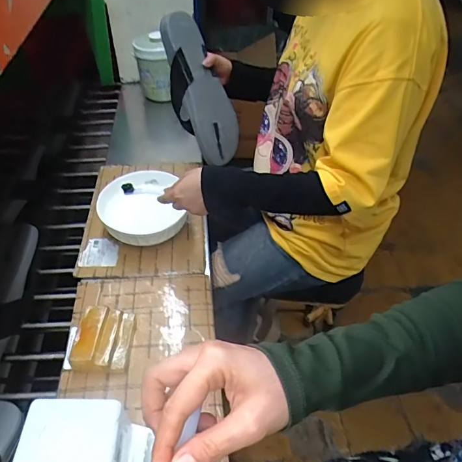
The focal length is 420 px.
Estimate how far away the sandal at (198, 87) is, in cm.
85.4
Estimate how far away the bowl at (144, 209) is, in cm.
81.4
